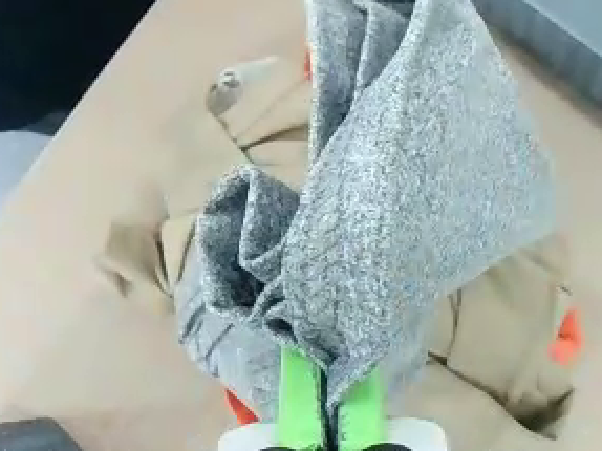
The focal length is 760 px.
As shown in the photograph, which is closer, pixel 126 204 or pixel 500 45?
pixel 500 45

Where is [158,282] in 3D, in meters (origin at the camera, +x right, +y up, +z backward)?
(-0.094, -0.038, -0.496)

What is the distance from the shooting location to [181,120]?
0.581 m

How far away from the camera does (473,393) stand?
0.433m

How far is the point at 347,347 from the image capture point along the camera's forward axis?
0.130 meters

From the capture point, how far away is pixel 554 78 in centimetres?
51.4

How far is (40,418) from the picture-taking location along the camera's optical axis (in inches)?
23.03

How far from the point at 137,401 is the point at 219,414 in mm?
69

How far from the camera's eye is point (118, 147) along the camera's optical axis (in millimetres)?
594

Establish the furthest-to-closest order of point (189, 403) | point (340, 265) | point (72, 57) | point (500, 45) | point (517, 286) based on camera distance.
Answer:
point (72, 57) → point (189, 403) → point (500, 45) → point (517, 286) → point (340, 265)

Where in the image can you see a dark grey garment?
[399,179]

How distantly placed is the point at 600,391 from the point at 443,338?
14.7cm

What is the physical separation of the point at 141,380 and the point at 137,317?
5.0 cm

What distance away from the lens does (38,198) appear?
0.611 meters

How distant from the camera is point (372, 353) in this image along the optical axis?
13.0 cm

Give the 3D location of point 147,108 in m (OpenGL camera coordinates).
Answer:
(-0.122, 0.092, -0.590)

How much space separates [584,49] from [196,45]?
30.4 centimetres
